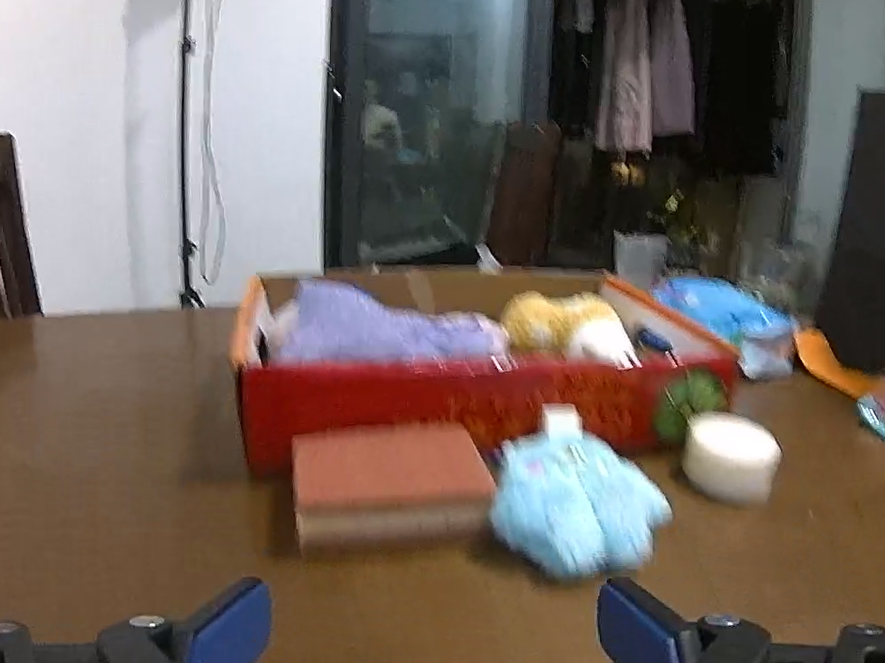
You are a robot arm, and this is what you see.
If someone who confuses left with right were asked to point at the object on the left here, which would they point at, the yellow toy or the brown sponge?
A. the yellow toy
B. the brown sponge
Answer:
A
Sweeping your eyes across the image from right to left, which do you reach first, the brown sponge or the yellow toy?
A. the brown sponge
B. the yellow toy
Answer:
B
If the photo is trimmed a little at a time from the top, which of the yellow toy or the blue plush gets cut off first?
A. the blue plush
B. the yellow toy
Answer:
B
